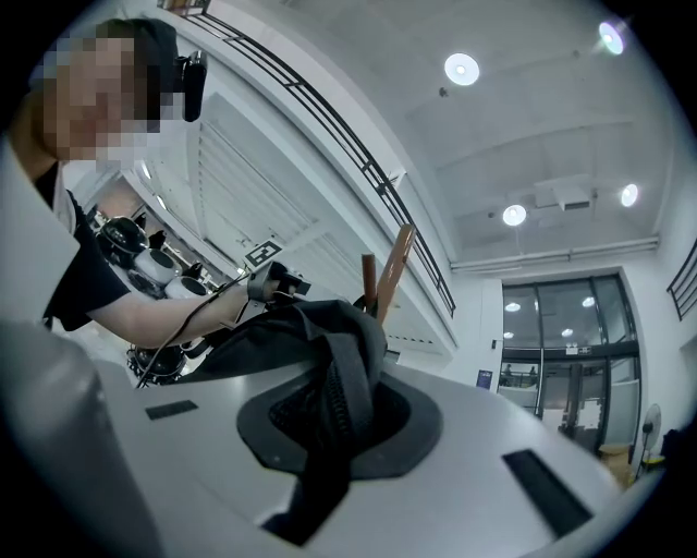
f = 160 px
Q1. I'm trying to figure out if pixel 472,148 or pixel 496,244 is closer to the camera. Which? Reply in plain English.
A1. Pretty sure it's pixel 472,148.

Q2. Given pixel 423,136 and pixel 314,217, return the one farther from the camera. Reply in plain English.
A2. Pixel 423,136 is deeper.

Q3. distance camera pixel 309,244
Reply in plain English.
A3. I'd estimate 2.37 m.

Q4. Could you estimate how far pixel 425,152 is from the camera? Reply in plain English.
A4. It's about 3.07 m away.

